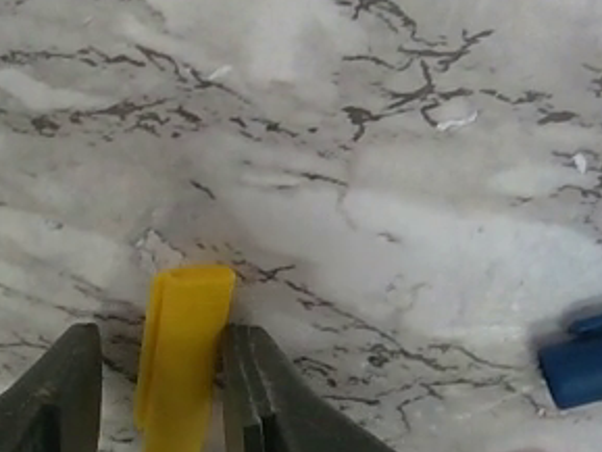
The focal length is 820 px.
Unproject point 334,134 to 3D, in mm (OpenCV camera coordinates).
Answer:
(5, -15, 140)

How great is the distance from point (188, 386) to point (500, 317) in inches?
2.23

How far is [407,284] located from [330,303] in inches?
0.55

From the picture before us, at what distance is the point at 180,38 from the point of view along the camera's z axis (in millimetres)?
136

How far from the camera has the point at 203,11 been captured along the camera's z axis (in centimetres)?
13.4

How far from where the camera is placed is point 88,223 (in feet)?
0.476

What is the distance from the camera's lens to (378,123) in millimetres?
139

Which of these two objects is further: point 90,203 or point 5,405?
point 90,203

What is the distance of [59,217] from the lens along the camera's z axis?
5.71 inches

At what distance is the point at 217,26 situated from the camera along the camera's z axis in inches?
5.32

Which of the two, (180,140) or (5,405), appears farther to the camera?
(180,140)

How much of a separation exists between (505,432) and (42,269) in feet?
0.296

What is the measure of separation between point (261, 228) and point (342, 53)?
33 mm

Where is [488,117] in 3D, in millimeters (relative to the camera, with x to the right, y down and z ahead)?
(30, -18, 139)

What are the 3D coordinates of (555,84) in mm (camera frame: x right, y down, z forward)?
(40, -23, 137)

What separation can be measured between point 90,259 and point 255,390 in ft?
0.174

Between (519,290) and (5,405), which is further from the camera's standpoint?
(519,290)

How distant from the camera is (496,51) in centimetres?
13.6

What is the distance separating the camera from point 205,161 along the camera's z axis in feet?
0.464

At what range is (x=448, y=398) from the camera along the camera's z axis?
0.153m
